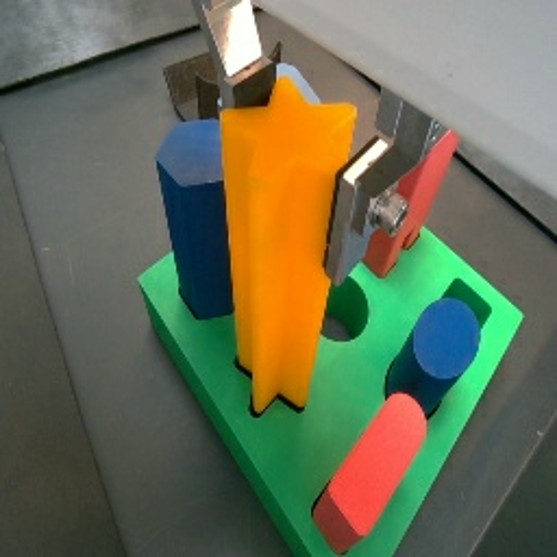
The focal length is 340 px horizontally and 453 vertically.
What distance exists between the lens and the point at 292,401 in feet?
0.753

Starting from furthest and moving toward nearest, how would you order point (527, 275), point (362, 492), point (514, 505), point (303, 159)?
1. point (527, 275)
2. point (514, 505)
3. point (362, 492)
4. point (303, 159)

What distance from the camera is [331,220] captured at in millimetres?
118

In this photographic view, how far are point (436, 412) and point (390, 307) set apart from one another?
0.069 metres

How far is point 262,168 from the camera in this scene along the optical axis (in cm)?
11.6

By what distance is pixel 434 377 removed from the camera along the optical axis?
19.7 cm

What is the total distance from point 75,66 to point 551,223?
665 millimetres

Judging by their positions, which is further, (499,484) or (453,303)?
(499,484)

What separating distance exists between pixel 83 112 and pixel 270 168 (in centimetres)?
45.4

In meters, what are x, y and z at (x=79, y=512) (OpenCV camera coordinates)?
(-0.127, 0.115, 0.223)

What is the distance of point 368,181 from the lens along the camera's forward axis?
9.9cm

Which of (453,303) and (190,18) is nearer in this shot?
(453,303)

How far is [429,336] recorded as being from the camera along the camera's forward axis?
0.209 metres

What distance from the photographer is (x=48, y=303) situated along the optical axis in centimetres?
32.0

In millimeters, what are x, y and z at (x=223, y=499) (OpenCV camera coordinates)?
(-36, 122, 252)

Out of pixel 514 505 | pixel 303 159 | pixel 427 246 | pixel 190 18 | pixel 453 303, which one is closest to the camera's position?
pixel 303 159

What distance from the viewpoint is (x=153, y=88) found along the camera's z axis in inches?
19.64

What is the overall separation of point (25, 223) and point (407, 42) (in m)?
0.414

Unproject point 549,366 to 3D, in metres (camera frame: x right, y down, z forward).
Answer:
(0.263, 0.061, 0.320)

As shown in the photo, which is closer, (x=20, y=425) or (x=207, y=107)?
(x=20, y=425)

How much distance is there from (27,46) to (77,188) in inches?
8.46

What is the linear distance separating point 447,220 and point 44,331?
0.429 metres

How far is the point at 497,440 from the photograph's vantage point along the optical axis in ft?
0.928
